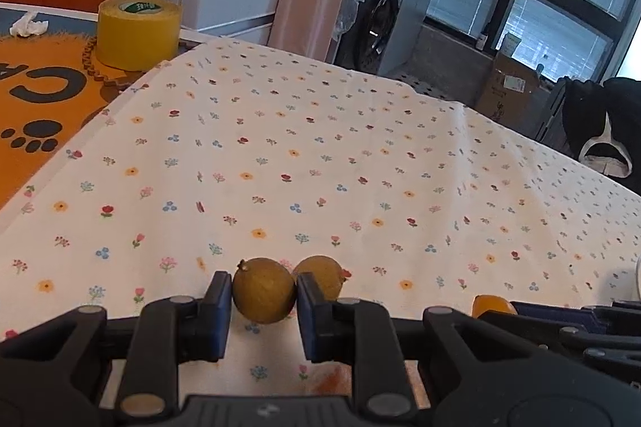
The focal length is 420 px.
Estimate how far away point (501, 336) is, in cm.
7.7
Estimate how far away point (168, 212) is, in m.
0.204
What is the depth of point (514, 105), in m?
2.073
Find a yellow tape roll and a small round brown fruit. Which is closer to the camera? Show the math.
Yellow tape roll: pixel (136, 27), depth ≈ 33.0 cm
Small round brown fruit: pixel (262, 283), depth ≈ 14.2 cm
Comparison: 14.2 < 33.0
Closer: small round brown fruit
